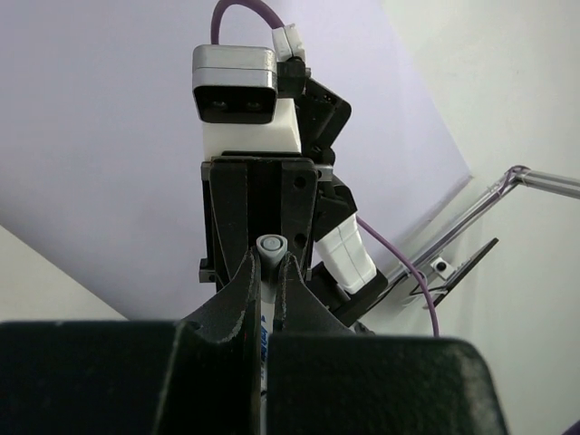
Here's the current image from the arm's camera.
When point (501, 250) and point (310, 324) are compared by distance to the camera, the closer is point (310, 324).
From where the picture was taken, point (505, 116) is about 37 inches away.
Seen from the camera, of point (367, 14) and point (377, 328) the further one is point (377, 328).
